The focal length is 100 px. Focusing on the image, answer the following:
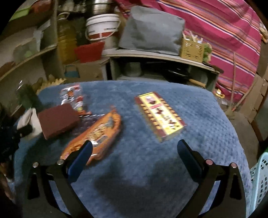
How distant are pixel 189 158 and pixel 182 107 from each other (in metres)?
0.186

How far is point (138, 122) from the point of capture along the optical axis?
8.49 inches

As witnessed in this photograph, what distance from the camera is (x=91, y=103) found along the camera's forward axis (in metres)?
0.255

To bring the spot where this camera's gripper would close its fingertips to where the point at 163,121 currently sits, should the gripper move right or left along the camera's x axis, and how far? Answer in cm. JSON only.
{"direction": "right", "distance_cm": 5.4}

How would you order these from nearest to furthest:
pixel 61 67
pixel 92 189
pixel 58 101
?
pixel 92 189 < pixel 58 101 < pixel 61 67

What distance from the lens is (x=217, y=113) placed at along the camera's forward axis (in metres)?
0.219

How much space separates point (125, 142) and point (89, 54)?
64.7 centimetres

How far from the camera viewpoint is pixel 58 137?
0.177 m

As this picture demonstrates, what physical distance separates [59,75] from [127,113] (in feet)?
2.335

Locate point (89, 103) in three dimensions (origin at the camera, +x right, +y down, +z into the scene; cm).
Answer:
(-11.9, -1.8, 25.5)

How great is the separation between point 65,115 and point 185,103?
29.1 cm

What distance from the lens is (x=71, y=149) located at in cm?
14.3

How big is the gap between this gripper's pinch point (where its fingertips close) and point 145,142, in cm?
5.6

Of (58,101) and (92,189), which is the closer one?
(92,189)

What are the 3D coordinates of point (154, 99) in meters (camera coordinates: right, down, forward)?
(0.046, -0.023, 0.234)

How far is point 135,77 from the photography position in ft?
2.517

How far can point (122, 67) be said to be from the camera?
75.5 centimetres

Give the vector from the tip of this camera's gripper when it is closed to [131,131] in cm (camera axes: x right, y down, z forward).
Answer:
(-0.8, 0.4, 6.8)

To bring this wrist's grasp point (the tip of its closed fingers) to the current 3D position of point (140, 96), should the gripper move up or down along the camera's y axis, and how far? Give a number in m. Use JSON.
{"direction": "up", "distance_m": 0.069}

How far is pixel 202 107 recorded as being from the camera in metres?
0.239

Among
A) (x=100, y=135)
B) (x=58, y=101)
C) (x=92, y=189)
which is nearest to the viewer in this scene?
(x=92, y=189)

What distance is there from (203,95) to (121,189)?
1.113ft

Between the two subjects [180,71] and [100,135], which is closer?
[100,135]

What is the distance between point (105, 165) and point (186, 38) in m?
0.766

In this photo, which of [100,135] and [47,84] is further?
[47,84]

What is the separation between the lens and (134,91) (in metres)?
0.288

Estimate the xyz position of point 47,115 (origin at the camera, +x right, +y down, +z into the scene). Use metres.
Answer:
(-0.179, 0.011, 0.155)
